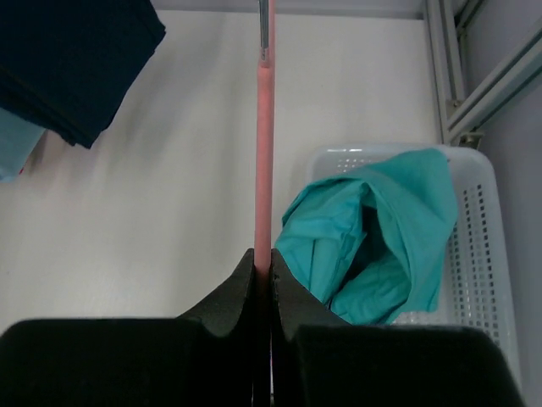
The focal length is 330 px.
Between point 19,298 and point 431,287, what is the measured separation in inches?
26.58

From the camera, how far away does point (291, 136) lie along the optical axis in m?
0.606

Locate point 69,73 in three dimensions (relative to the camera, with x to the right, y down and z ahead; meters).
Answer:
(-0.244, -0.161, 0.397)

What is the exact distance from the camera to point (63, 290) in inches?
21.97

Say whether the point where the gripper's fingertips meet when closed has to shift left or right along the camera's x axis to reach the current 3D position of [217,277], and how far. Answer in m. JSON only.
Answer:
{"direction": "left", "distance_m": 0.085}

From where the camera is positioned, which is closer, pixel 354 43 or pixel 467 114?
pixel 467 114

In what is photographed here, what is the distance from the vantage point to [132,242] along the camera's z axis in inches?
22.52

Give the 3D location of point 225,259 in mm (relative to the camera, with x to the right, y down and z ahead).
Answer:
(-76, 88, 556)

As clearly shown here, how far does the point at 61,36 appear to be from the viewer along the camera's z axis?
1.211 ft

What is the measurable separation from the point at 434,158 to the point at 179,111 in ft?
1.495

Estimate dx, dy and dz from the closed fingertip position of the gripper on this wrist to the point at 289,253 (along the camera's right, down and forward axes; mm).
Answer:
(26, 38, 256)

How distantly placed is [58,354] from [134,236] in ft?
1.922

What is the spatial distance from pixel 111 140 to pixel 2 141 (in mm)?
199

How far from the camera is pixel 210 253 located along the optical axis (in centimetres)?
56.0

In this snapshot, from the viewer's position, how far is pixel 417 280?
31.3 cm

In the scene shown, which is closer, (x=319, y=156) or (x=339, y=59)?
(x=319, y=156)

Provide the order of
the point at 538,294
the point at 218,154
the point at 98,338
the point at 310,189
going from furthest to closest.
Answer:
the point at 218,154 → the point at 538,294 → the point at 310,189 → the point at 98,338

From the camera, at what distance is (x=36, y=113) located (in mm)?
381

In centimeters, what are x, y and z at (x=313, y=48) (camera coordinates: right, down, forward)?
(8.5, -31.1, 65.3)

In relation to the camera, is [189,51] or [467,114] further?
[189,51]

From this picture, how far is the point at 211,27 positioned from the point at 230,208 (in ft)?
1.283

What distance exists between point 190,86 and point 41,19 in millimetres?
317

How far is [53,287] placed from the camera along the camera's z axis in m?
0.560

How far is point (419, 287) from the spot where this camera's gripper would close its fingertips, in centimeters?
23.2

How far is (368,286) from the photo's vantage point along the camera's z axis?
0.371m

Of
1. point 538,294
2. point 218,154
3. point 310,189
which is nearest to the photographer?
point 310,189

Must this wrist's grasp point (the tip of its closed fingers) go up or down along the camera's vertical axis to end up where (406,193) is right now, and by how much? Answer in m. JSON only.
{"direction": "up", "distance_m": 0.033}
